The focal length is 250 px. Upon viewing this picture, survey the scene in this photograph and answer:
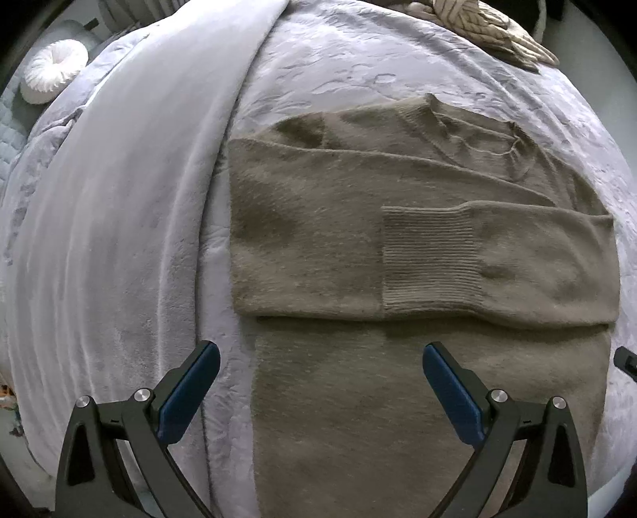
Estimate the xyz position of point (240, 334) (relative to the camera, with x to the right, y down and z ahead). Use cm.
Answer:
(-6.0, 4.9, 17.8)

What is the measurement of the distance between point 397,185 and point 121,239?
0.843 feet

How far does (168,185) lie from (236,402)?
0.200 metres

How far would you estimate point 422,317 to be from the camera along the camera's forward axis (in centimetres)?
16.7

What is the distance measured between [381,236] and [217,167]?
0.166 meters

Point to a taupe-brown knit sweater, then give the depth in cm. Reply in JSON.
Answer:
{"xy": [318, 222], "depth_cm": 18.9}

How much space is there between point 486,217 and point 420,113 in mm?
121

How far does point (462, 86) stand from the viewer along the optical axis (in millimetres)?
209

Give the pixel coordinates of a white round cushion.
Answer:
[54,69]

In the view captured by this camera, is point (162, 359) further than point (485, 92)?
No

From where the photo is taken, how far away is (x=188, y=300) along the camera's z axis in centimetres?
17.5

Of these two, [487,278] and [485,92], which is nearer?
[487,278]

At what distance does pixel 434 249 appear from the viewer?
17.6cm

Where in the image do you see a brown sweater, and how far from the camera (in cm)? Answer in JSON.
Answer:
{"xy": [398, 247], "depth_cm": 17.9}

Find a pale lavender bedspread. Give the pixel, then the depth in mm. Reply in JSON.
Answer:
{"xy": [358, 67], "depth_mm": 231}

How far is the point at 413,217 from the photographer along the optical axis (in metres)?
0.184

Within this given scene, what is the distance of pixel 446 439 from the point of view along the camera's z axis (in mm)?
140

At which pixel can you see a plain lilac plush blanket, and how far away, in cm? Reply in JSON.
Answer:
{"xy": [131, 199], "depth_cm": 18.5}

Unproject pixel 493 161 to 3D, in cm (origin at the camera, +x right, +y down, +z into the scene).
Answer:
(18.1, -11.4, 19.2)

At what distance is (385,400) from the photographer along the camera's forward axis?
6.14 inches

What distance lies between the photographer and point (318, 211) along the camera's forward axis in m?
0.192
